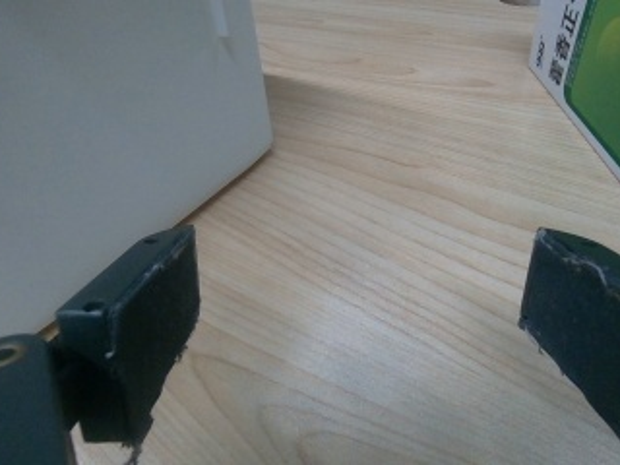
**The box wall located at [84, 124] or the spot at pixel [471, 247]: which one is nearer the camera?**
box wall located at [84, 124]

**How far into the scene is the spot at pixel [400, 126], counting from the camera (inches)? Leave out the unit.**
8.9

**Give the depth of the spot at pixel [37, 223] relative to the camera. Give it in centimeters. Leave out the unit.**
13.2

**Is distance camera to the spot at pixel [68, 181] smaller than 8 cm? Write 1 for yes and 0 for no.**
0

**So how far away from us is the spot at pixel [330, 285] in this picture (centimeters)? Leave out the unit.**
15.4

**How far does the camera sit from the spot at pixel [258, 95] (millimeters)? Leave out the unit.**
190

